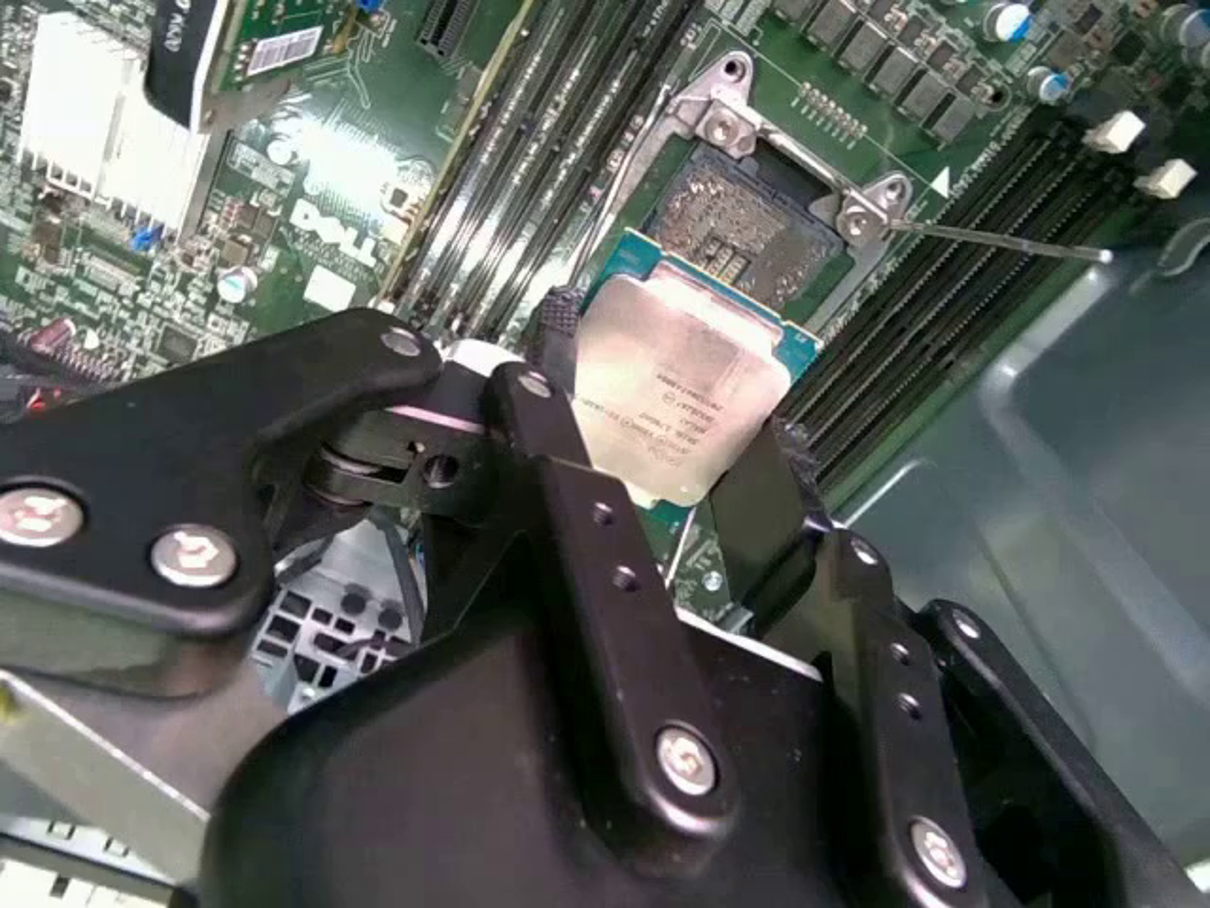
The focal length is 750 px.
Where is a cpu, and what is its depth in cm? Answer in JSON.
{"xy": [698, 379], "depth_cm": 14.3}
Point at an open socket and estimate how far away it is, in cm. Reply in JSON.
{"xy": [757, 203], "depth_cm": 20.8}
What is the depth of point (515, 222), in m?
0.21
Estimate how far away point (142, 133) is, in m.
0.20
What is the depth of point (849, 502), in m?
0.26
